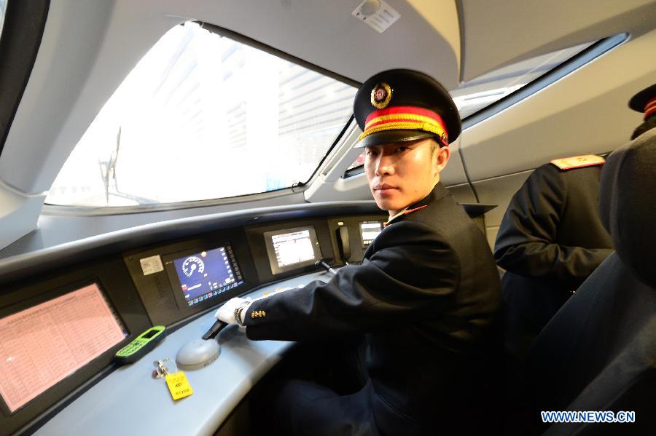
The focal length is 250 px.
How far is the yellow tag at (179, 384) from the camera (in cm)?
74.6
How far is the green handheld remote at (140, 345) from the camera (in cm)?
89.9
